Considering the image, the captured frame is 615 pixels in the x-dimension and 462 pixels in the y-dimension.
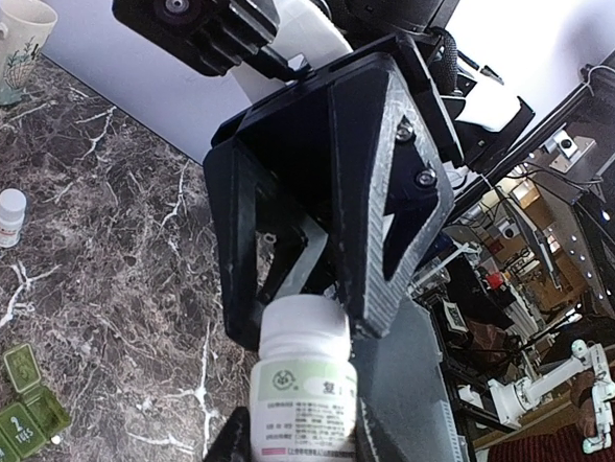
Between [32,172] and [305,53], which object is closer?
[305,53]

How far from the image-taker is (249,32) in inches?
4.00

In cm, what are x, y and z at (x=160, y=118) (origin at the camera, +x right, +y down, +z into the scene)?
(-29.0, -22.2, 64.4)

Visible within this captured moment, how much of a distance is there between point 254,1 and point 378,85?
0.047 m

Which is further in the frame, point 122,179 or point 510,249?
point 510,249

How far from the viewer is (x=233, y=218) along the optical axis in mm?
120

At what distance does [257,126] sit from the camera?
5.31 inches

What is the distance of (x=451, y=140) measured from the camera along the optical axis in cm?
13.8

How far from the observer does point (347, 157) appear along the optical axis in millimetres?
100

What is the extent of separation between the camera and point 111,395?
0.913 ft

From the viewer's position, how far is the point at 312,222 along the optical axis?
0.540ft

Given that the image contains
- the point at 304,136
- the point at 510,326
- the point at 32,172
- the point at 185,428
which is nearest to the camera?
the point at 304,136

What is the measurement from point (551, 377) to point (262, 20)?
115.1 centimetres

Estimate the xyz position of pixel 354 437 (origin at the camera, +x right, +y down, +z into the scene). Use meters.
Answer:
(0.012, 0.050, 0.077)

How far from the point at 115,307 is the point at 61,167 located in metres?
0.210

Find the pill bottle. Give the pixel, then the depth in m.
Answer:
(304, 400), 0.077 m

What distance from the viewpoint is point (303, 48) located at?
13.1cm

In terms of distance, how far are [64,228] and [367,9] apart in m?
0.381
